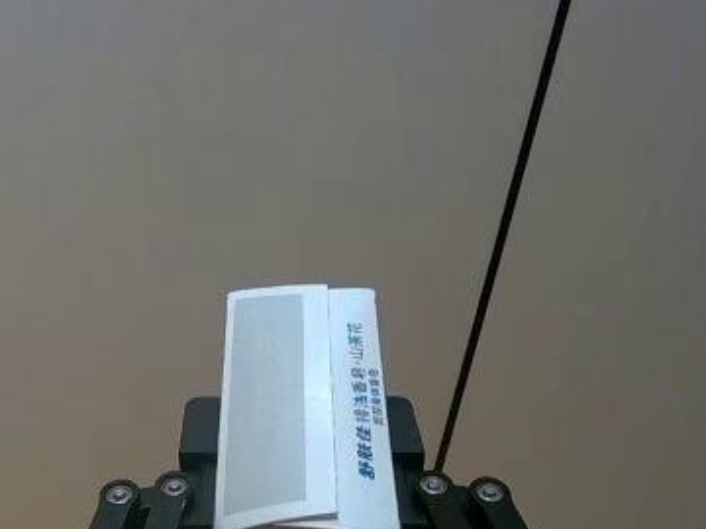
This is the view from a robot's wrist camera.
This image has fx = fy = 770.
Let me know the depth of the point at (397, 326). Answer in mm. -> ~298 millimeters
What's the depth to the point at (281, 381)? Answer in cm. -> ~16.0 centimeters
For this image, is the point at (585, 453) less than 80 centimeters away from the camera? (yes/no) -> yes
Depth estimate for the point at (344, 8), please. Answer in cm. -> ~25.1 centimeters
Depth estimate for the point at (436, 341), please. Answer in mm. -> ~304 millimeters
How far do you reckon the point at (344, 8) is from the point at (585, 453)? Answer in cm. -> ~20.9 centimeters
